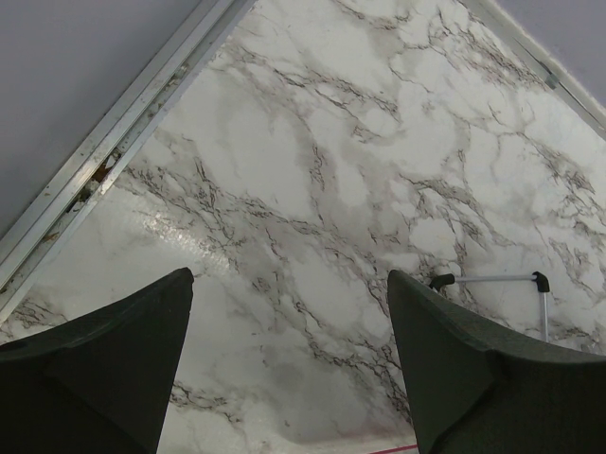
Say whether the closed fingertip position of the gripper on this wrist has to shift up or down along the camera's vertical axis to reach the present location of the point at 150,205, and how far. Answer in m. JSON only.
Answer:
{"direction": "up", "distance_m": 0.039}

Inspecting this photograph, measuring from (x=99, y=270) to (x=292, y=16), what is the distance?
0.898 ft

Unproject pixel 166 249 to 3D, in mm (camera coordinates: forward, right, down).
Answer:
(286, -108, 14)

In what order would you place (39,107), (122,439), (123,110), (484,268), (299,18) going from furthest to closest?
1. (484,268)
2. (299,18)
3. (123,110)
4. (39,107)
5. (122,439)

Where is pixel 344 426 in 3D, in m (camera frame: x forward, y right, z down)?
(0.322, 0.033, 0.170)

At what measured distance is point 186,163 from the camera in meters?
0.297

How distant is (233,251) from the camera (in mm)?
303

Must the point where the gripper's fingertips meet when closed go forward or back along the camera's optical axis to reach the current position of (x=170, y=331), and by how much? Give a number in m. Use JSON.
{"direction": "back", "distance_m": 0.025}

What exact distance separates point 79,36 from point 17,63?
46 mm

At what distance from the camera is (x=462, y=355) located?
0.079 m

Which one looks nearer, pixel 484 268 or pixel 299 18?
pixel 299 18

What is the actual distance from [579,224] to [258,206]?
0.387 m

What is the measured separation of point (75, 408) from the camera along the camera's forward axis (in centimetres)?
7.3

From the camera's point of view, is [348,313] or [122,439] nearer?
[122,439]

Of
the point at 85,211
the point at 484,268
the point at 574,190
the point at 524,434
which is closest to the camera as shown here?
the point at 524,434

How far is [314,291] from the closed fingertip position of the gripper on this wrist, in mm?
178

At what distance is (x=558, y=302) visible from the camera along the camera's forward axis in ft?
1.364

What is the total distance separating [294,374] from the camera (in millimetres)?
311

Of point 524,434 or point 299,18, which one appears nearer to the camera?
point 524,434

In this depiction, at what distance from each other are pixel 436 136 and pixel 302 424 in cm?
30.2

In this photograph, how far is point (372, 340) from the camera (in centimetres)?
33.7

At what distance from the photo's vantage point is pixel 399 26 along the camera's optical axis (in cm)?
37.5

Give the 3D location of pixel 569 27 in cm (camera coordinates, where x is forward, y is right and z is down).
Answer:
(42.0, 30.1, -23.3)

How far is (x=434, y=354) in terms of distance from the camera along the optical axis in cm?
9.6

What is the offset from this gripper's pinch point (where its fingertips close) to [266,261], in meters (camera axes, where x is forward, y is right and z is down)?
(0.162, -0.026, 0.006)

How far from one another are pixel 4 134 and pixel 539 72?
0.529 metres

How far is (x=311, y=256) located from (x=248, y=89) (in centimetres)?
15.5
